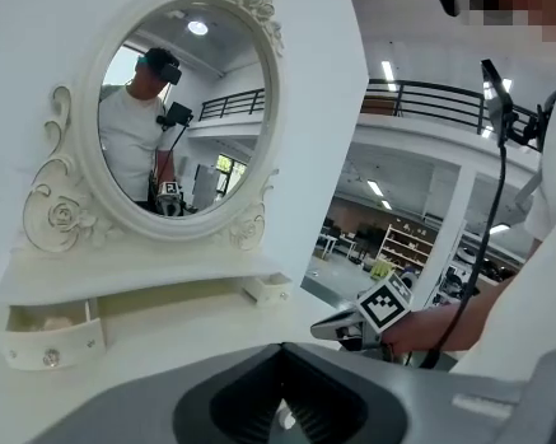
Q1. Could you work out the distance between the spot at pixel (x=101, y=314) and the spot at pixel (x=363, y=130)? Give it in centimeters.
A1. Around 374.6 centimeters.

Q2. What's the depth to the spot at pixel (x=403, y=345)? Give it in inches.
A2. Somewhere near 9.7 inches.

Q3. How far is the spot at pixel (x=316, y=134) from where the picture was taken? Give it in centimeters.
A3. About 85.0 centimeters from the camera.

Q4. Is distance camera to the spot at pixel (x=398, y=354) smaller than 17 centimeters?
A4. Nope

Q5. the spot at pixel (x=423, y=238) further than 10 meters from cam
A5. Nope

